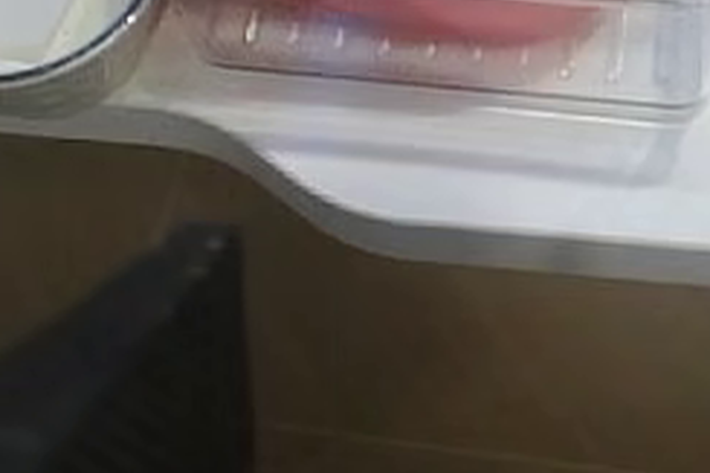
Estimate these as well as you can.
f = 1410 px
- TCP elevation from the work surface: 155 mm.
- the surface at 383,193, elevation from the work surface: 0 mm.
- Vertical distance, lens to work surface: 268 mm.
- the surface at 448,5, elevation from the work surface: 32 mm.
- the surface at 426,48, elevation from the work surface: 16 mm.
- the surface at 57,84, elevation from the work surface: 21 mm.
